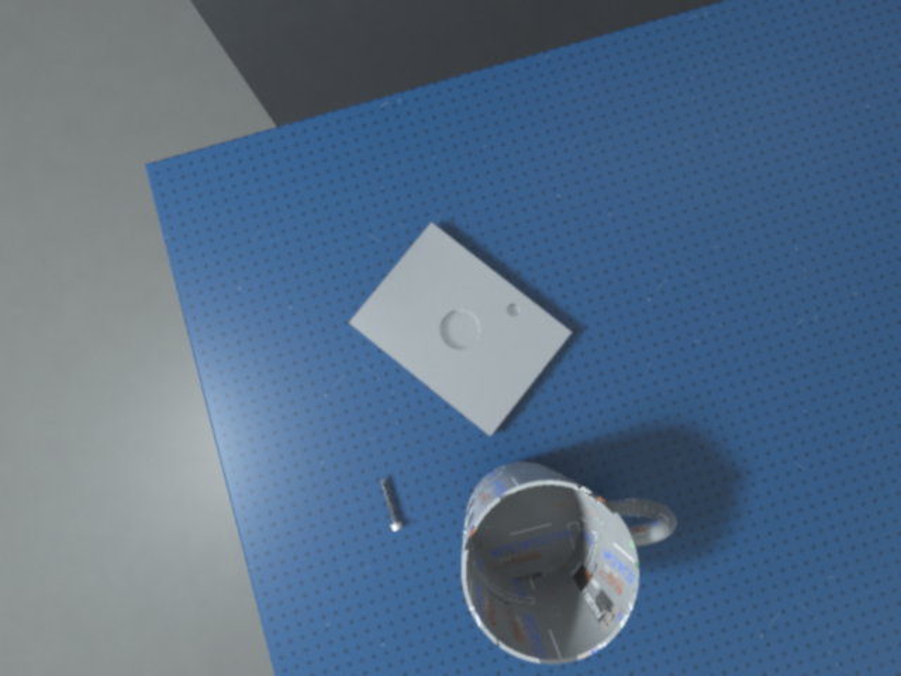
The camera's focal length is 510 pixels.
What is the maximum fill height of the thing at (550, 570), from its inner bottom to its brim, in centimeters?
About 9cm
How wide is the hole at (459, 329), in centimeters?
About 3cm
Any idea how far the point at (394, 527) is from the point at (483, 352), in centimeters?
About 13cm
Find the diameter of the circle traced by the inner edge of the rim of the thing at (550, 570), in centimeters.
About 8cm
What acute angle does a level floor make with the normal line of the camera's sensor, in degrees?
About 85 deg
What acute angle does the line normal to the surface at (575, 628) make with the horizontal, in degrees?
About 3 deg
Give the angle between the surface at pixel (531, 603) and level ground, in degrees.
About 86 deg
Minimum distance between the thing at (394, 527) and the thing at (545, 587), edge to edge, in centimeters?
About 4cm
